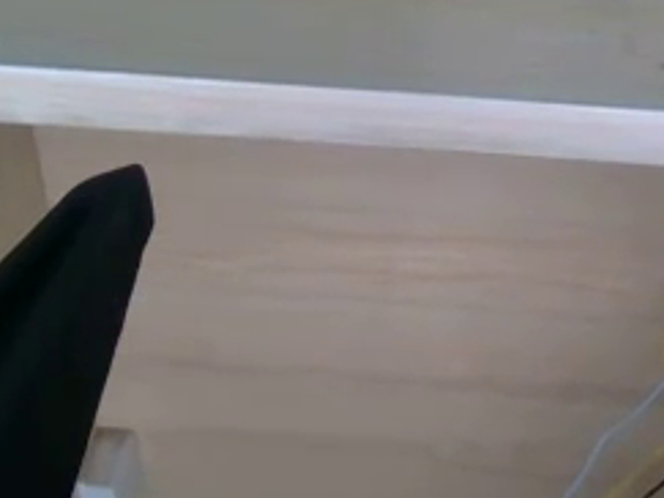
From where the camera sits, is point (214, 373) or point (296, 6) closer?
point (296, 6)

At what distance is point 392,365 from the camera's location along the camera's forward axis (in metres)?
0.96

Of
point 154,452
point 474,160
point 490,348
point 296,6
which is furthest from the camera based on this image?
point 154,452

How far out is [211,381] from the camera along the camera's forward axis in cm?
99.9

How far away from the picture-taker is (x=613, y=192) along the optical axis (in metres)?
0.80

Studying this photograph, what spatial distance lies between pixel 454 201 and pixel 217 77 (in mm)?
578

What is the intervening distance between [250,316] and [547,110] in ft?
2.30

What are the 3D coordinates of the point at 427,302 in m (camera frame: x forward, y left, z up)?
(0.900, -0.097, -0.055)

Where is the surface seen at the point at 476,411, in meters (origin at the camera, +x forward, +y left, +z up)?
(0.992, -0.163, -0.184)

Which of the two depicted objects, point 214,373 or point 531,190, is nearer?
point 531,190

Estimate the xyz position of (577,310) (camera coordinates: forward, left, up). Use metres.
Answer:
(0.888, -0.251, -0.064)

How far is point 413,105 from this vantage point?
25.6 cm

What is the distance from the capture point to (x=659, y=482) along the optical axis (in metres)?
1.01

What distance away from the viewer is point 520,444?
3.334ft

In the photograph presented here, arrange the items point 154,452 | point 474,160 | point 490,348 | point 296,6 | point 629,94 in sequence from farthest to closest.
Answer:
point 154,452, point 490,348, point 474,160, point 296,6, point 629,94

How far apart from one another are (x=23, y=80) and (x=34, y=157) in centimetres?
57.1

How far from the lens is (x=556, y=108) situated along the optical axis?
25.2 centimetres

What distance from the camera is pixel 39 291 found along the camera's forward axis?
0.347 feet

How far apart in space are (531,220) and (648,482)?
40.3 cm

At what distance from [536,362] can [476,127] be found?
719 mm

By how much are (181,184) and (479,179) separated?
27.2 cm

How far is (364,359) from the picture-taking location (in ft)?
3.14

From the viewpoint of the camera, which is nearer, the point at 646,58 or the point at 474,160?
the point at 646,58
